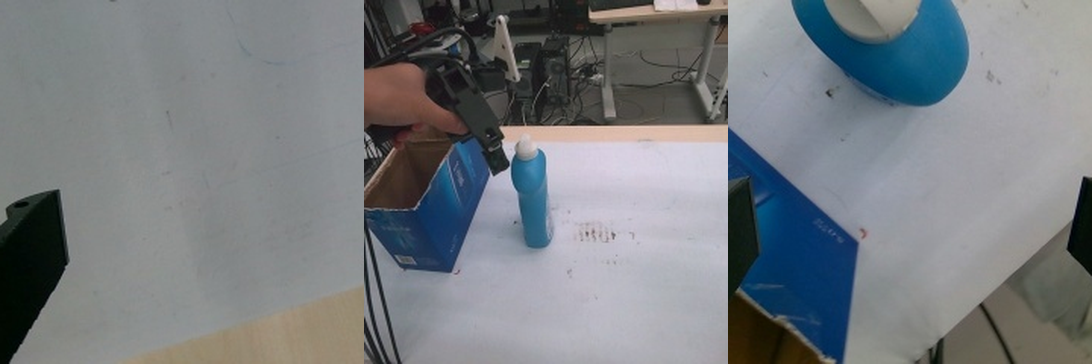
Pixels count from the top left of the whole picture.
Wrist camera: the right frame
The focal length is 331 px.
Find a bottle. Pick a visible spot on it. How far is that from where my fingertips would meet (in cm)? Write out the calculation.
Where the fingertips would meet: at (912, 203), depth ≈ 11.4 cm
Bottle: at (889, 46), depth ≈ 12.1 cm
Forward = object depth − fingertip depth = 12.1 − 11.4 = 0.7 cm
Right of the fingertips ≈ -0.8 cm
Down from the fingertips ≈ -5.7 cm
Distance = √(forward² + right² + down²) = √(0.7² + (-0.8)² + (-5.7)²) = 5.8 cm
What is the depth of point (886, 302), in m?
0.340
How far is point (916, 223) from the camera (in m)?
0.322
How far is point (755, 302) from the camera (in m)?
0.155
